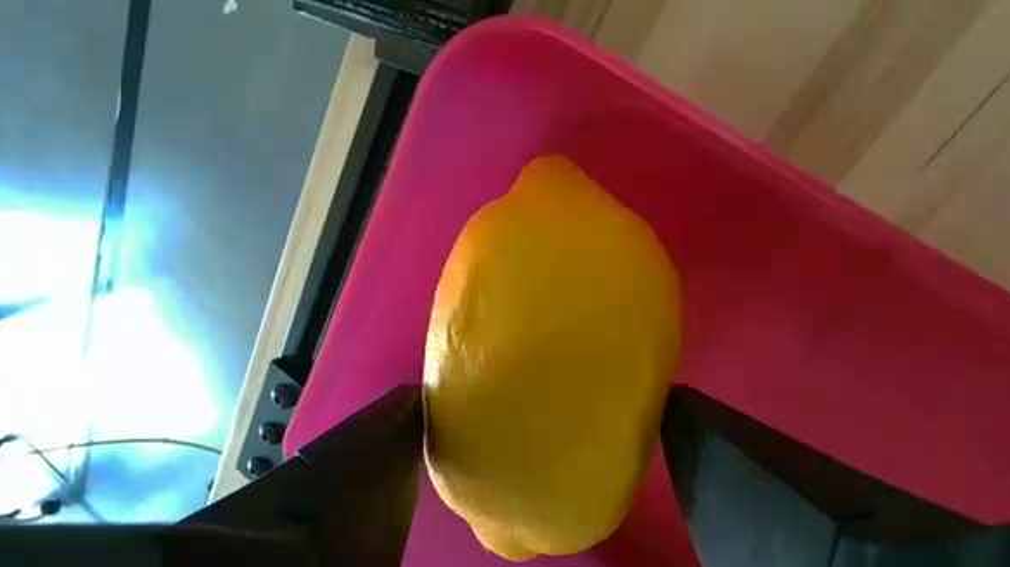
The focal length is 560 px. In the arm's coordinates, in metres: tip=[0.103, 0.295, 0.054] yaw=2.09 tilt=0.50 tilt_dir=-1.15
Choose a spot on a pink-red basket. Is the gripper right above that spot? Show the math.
Pink-red basket: pixel (841, 242)
Where the gripper would land: (550, 413)
Error right in the image ~ 0.046 m
Error up in the image ~ 0.032 m
Image right, in the arm's axes = (cos(yaw), sin(yaw)) = (cos(2.09), sin(2.09)) = (-0.496, 0.868)
Image up, in the arm's axes = (-sin(yaw), cos(yaw)) = (-0.868, -0.496)
Move = error right * image right + error up * image up = 0.046 * (-0.496, 0.868) + 0.032 * (-0.868, -0.496) = (-0.051, 0.024) m
New position = tip + move = (0.103, 0.295) + (-0.051, 0.024) = (0.052, 0.319) m
Length of the move = sqrt((-0.051)**2 + 0.024**2) = 0.056 m
Lined up (within 0.02 m)? 0.056 >= 0.02, so no
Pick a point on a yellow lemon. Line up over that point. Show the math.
Yellow lemon: pixel (550, 353)
Where the gripper would land: (550, 413)
Error right in the image ~ 0.006 m
Error up in the image ~ 0.019 m
Image right, in the arm's axes = (cos(yaw), sin(yaw)) = (cos(2.09), sin(2.09)) = (-0.496, 0.868)
Image up, in the arm's axes = (-sin(yaw), cos(yaw)) = (-0.868, -0.496)
Move = error right * image right + error up * image up = 0.006 * (-0.496, 0.868) + 0.019 * (-0.868, -0.496) = (-0.019, -0.004) m
New position = tip + move = (0.103, 0.295) + (-0.019, -0.004) = (0.084, 0.291) m
Length of the move = sqrt((-0.019)**2 + (-0.004)**2) = 0.019 m
Lined up before moving (within 0.02 m)? 0.019 < 0.02, so yes
